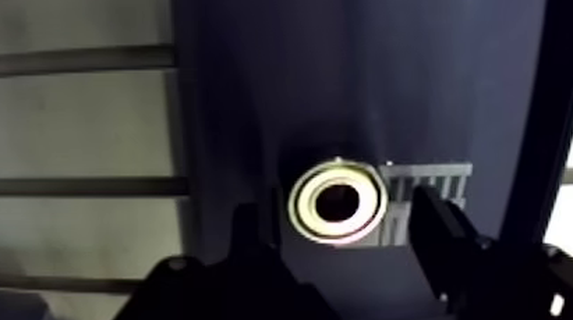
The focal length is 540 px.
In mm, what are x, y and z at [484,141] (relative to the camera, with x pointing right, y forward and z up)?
(72, 186, 7)

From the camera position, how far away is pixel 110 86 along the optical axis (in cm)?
17.3

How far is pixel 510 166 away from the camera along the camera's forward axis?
0.630 ft

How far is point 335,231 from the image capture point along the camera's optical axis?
183 millimetres

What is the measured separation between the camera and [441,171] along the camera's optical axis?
0.627 ft

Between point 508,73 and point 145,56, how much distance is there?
125mm

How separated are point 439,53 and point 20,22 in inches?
5.51

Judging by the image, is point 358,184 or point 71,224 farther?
point 71,224

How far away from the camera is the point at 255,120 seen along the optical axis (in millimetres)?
176

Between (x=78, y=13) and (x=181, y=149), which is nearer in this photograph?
(x=78, y=13)

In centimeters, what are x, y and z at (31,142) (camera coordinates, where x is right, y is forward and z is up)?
(-9.3, 18.0, 0.6)

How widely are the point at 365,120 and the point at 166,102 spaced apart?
67 mm

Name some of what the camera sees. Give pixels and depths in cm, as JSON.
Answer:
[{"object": "dark tray", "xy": [361, 25], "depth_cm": 16.4}, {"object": "bearing", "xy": [338, 199], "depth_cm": 18.3}]

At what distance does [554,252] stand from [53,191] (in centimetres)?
17.6

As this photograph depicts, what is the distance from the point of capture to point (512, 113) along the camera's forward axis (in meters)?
0.182

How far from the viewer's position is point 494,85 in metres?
0.176

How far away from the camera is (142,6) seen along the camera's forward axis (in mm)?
160
